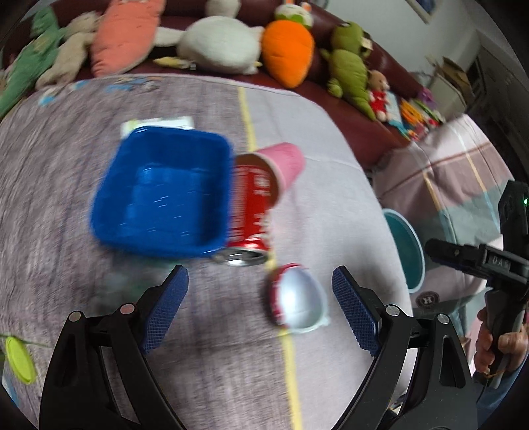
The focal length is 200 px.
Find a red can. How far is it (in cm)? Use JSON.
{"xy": [248, 244], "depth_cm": 16.7}
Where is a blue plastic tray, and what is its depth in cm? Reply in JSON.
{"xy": [162, 199], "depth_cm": 21.4}
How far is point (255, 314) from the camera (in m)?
0.185
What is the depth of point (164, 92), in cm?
32.2
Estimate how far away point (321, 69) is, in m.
0.802
